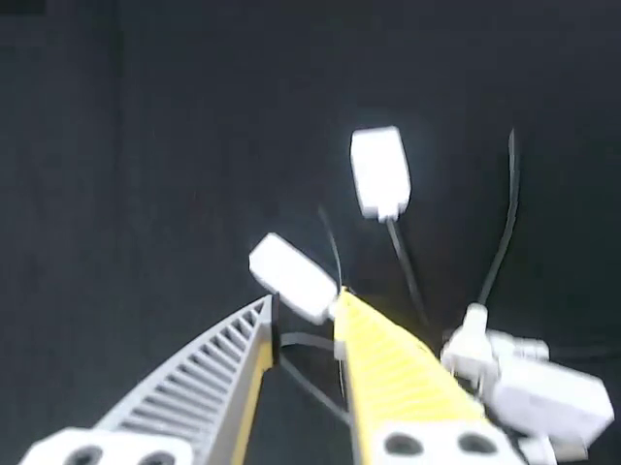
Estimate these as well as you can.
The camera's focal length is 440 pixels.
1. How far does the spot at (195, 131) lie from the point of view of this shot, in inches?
11.7 inches
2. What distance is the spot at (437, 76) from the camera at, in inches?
11.9 inches
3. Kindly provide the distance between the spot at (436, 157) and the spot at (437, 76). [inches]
2.4 inches
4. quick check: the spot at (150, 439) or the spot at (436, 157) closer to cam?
the spot at (150, 439)
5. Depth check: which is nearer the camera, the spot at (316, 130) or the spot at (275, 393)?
the spot at (275, 393)
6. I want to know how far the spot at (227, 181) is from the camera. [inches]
11.2 inches
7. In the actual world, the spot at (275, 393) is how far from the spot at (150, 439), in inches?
7.1 inches
